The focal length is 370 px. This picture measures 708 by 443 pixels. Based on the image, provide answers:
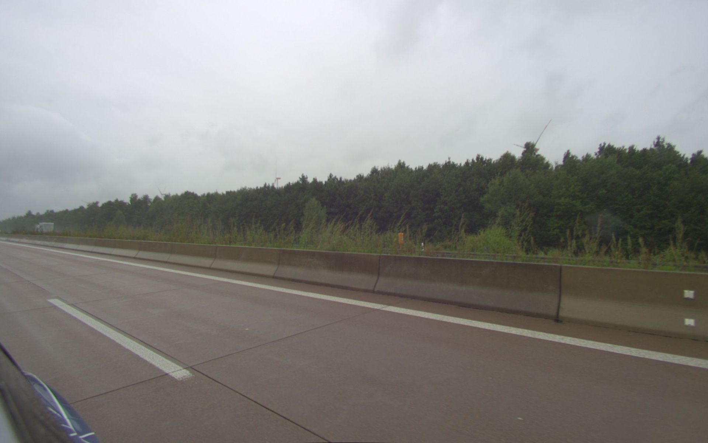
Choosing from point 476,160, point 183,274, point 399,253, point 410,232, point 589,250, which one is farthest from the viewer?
point 476,160

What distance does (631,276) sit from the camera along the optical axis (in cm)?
513

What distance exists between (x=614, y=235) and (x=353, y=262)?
522cm

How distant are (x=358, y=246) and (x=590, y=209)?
4550 centimetres

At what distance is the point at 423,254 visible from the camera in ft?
27.6

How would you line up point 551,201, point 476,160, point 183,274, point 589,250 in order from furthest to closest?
1. point 476,160
2. point 551,201
3. point 183,274
4. point 589,250

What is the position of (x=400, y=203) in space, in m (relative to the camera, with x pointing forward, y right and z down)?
(62.11, 8.77, -2.75)

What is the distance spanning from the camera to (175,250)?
14722 millimetres

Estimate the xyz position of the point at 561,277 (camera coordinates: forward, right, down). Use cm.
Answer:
(565, 327, 85)

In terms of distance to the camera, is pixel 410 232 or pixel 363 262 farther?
pixel 410 232

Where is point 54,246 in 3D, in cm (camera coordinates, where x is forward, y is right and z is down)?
(2879, -2304, 196)

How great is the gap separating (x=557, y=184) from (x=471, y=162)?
76.4 ft

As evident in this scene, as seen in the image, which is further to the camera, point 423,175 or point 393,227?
point 423,175

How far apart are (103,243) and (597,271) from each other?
23502mm

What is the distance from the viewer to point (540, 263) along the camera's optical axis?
5982mm

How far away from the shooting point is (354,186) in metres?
73.7

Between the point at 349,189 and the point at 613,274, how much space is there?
224 feet

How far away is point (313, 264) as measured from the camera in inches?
368

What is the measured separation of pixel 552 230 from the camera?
150 ft

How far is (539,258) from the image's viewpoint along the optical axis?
625cm

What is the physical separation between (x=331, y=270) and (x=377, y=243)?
50.5 inches

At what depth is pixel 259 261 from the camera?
1088cm

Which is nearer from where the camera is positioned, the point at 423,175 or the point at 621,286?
the point at 621,286
